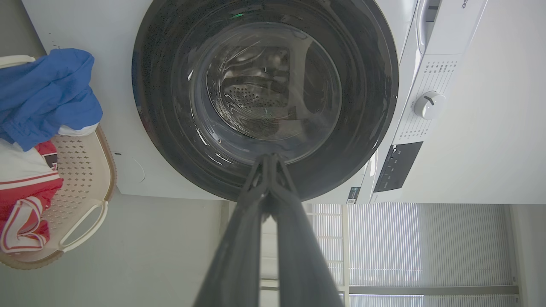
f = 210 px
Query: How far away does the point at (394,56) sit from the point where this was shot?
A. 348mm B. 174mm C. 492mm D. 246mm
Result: A
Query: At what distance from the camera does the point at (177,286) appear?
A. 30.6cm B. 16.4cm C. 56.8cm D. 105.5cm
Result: D
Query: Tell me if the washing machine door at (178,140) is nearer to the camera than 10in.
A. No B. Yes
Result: A
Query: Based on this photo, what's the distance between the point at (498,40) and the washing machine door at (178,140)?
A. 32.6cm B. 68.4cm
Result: B
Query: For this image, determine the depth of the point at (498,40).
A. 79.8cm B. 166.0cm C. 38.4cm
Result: C
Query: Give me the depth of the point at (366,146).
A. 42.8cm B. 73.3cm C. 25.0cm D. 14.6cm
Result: A
